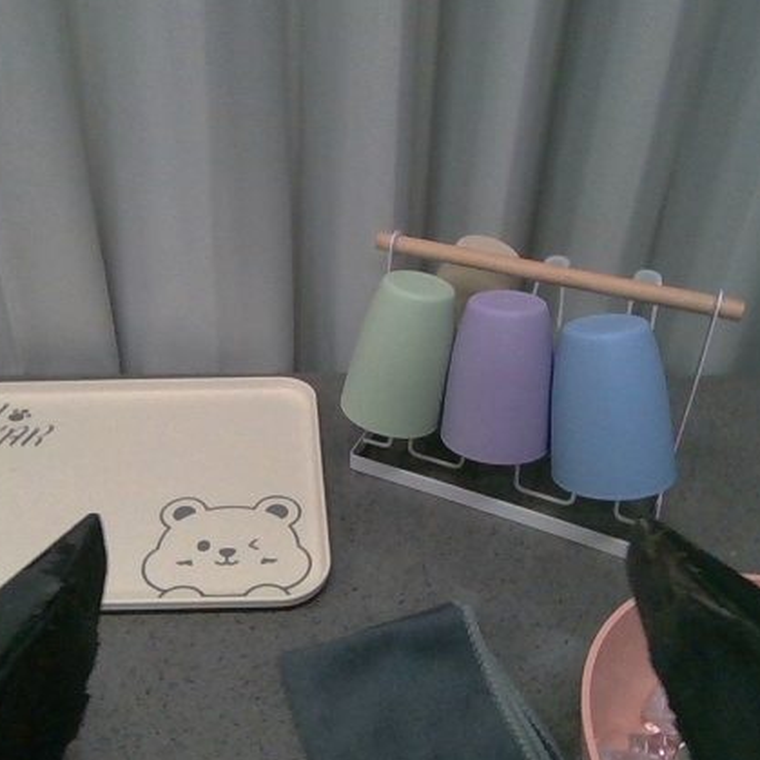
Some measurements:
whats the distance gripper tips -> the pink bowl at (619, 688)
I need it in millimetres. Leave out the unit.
315
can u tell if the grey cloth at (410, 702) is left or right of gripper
right
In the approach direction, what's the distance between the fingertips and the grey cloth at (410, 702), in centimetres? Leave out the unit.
17.5
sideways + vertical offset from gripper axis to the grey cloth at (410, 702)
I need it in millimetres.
56 right, 287 down
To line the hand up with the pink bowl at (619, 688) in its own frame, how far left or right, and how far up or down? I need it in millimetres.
149 right, 236 down
